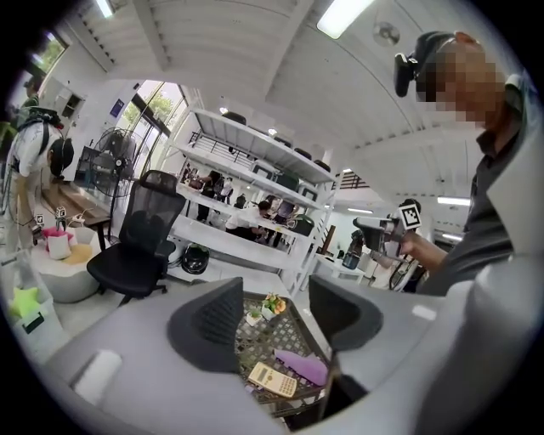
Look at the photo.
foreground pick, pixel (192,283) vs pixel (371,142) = Pixel (192,283).
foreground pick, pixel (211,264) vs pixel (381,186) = Pixel (211,264).
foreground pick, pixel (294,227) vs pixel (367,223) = Pixel (367,223).
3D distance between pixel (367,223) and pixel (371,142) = 236 cm.
